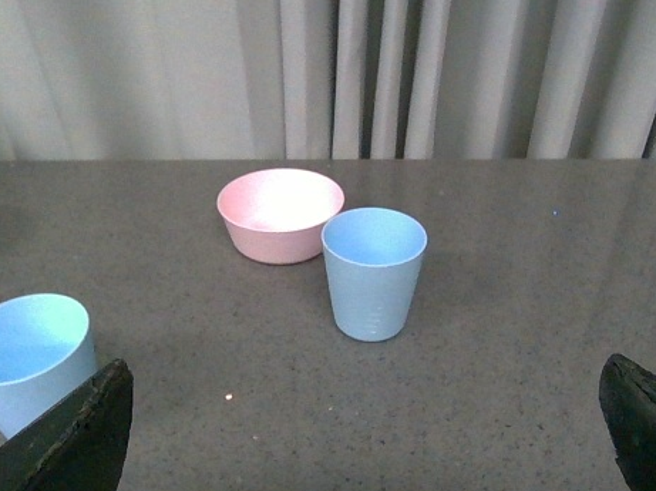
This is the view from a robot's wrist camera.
point x=623, y=188 further than 16 inches from cam
=> yes
point x=251, y=461 further than 18 inches from cam
=> no
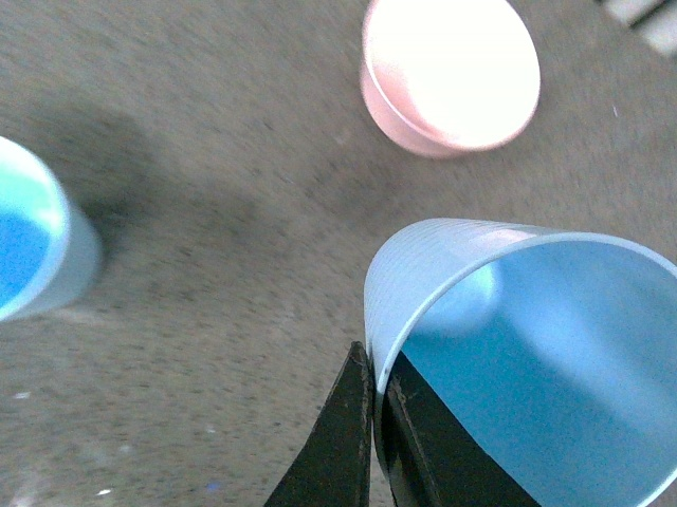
point x=443, y=32 further than 17 inches from cam
=> no
point x=241, y=487 further than 20 inches from cam
=> no
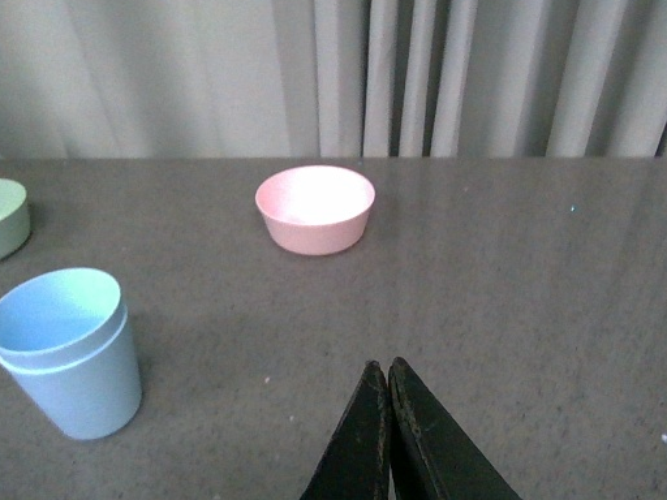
point x=368, y=386 further than 2 inches from cam
=> yes
point x=134, y=242 further than 8.6 inches from cam
=> yes
